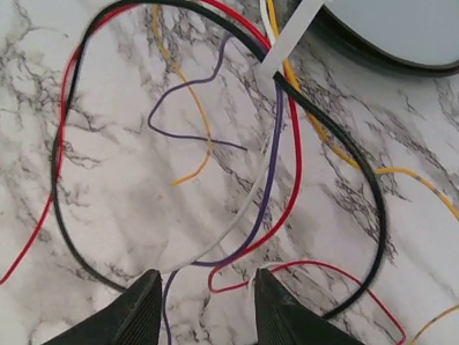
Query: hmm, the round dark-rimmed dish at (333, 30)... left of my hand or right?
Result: Right
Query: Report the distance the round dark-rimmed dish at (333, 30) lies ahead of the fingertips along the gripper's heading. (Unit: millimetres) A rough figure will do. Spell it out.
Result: Two hundred sixty-nine millimetres
